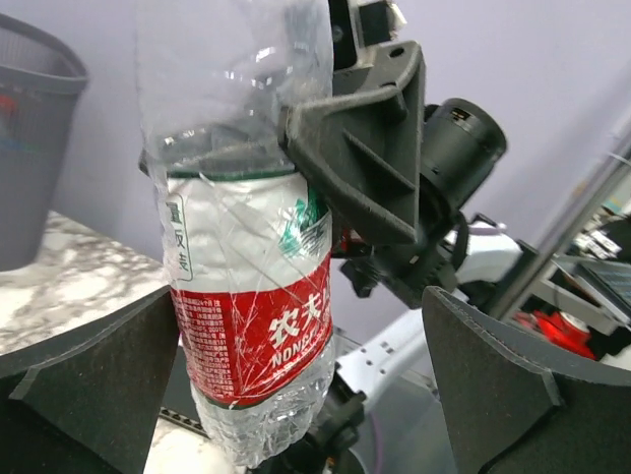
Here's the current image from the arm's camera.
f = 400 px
Q1. How far off is the bottle at column 246, row 302 from the spot at pixel column 39, row 49? Roughly is fine.
A1. ~70cm

Q2. Which one is less deep in the scene, the spot at pixel column 15, row 31 or the bottle at column 246, row 302?
A2. the bottle at column 246, row 302

Q3. Need depth of the spot at pixel column 405, row 92 from the camera. Roughly is fine.
A3. ~18cm

Q4. Which of these is closer to the viewer: the spot at pixel column 478, row 96 or the spot at pixel column 168, row 290?
A4. the spot at pixel column 168, row 290

Q5. What distance separates the spot at pixel column 43, row 210 from the camera? Roughly is fine.
A5. ~58cm

